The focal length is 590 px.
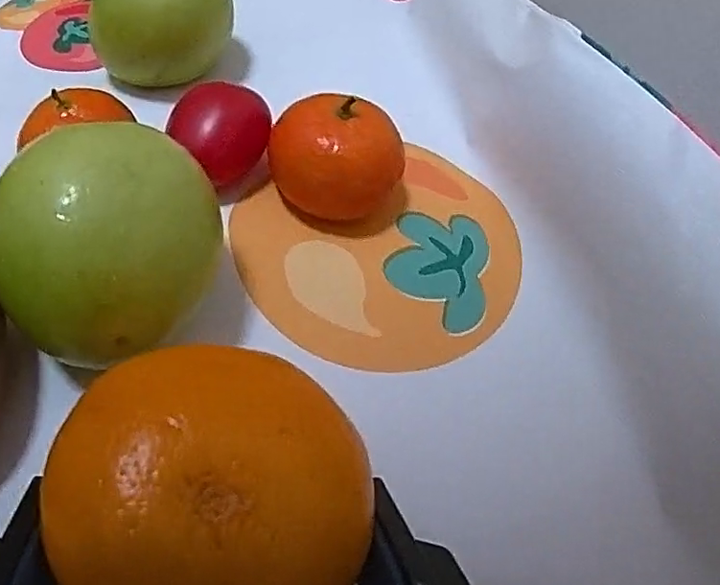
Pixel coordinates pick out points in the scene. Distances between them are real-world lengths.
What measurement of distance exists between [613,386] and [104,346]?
0.436 ft

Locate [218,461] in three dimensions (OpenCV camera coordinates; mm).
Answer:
(-20, 25, 81)

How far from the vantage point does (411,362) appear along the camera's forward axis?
151 millimetres

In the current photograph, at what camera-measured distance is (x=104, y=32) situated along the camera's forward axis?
0.575 ft

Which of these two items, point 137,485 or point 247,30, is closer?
point 137,485

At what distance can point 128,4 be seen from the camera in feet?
0.551

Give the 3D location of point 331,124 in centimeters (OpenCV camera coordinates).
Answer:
(-0.6, -4.6, 15.7)

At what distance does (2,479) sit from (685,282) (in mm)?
170

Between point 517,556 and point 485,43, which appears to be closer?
point 517,556

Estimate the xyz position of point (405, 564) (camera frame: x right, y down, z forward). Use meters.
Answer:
(0.009, 0.043, 0.088)

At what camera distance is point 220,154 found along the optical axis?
0.526 ft

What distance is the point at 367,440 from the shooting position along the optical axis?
0.448ft

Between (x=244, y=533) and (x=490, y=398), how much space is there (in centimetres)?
8.7

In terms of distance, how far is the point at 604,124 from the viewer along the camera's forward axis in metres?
0.148

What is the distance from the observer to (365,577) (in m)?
0.098

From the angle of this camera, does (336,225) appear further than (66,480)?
Yes

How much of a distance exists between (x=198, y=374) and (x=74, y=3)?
0.229 m

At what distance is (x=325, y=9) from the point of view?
0.819ft

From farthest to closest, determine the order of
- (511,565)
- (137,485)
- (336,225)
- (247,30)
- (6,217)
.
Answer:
(247,30) → (336,225) → (511,565) → (6,217) → (137,485)

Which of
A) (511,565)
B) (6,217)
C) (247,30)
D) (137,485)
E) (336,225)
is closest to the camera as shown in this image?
(137,485)

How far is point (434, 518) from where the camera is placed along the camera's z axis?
0.422 feet

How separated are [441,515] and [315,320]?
0.059 metres
